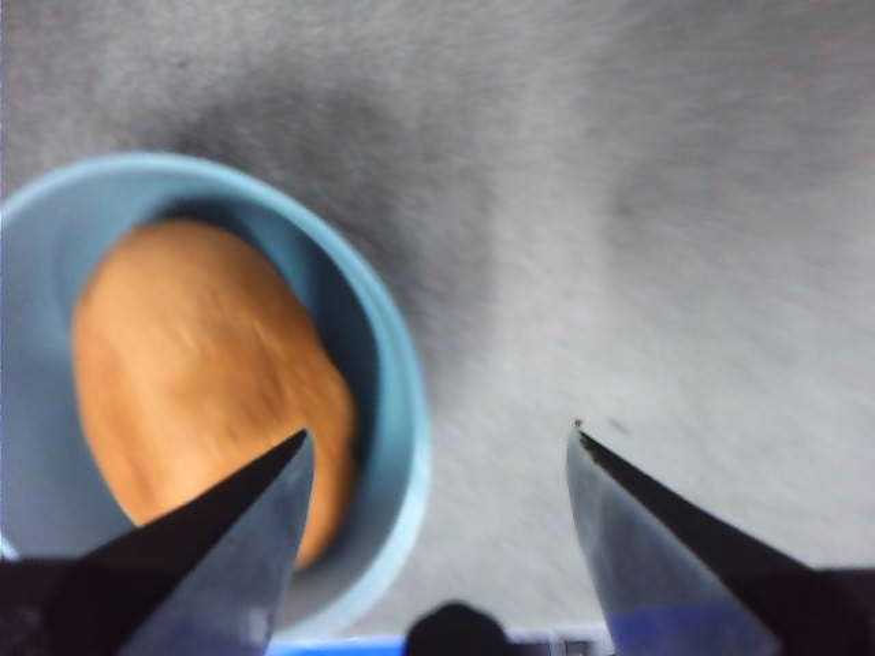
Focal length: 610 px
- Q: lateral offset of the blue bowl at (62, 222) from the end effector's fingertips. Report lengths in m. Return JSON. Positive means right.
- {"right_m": -0.093}
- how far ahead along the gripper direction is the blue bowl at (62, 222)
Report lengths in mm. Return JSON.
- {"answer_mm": 34}
